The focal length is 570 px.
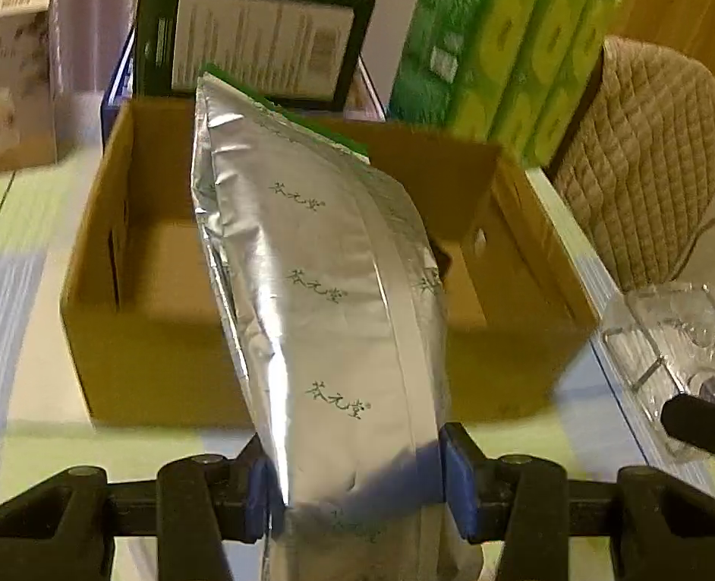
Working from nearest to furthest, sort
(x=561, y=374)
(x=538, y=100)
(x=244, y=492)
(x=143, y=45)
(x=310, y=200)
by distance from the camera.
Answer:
(x=244, y=492), (x=310, y=200), (x=561, y=374), (x=143, y=45), (x=538, y=100)

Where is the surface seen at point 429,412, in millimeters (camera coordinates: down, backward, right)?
(30, -138, 18)

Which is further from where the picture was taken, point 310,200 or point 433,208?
point 433,208

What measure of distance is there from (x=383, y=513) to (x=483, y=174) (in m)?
0.431

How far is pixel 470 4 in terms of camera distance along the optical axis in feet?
1.582

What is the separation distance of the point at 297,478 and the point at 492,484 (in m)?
0.045

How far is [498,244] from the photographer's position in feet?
1.644

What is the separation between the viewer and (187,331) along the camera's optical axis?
29.2 cm

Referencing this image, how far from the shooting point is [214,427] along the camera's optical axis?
377 millimetres

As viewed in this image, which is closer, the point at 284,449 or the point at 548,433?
the point at 284,449

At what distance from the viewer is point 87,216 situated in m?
0.315

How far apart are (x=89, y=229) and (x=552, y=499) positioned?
0.308 metres

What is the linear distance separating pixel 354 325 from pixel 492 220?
1.304 ft

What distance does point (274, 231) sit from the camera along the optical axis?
5.75 inches

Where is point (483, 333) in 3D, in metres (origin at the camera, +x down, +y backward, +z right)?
(0.026, -0.333, 0.075)

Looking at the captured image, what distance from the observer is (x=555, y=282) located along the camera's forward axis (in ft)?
1.340

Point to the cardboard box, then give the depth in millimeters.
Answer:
[165, 369], 316 millimeters

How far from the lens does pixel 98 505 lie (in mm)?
82
